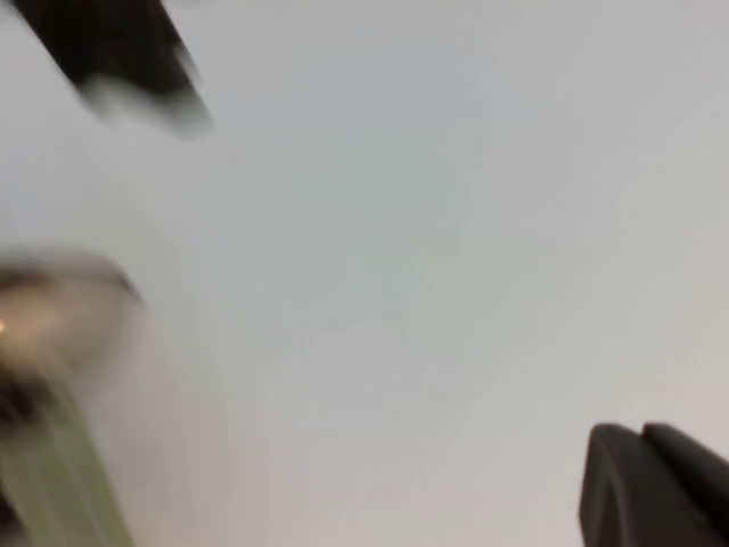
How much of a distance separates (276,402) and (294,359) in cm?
4.1

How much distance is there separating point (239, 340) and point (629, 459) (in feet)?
1.69

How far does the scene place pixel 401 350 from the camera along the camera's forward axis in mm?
580

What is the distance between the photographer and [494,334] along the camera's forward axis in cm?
57.2

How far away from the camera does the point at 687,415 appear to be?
558mm

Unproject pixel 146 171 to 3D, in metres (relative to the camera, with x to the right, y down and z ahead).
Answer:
(-0.187, -0.101, 0.600)

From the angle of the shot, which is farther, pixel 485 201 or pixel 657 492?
pixel 485 201

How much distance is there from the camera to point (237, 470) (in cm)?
59.9

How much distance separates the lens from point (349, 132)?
0.58m

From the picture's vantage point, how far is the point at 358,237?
1.911 feet

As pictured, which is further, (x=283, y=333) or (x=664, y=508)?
(x=283, y=333)

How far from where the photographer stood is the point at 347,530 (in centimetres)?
59.1

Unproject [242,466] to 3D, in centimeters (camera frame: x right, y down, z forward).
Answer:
(-10.4, 15.4, 59.8)

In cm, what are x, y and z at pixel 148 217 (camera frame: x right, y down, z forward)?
(-18.5, -6.2, 60.1)

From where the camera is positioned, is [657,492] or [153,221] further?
[153,221]

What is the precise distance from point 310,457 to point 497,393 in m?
0.17

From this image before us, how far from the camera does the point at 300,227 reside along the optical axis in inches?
23.16

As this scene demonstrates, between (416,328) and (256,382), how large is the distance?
14.5 cm

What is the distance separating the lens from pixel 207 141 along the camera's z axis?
0.60 m

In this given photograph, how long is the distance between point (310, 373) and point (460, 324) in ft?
0.44

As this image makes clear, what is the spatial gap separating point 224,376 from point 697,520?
538 mm
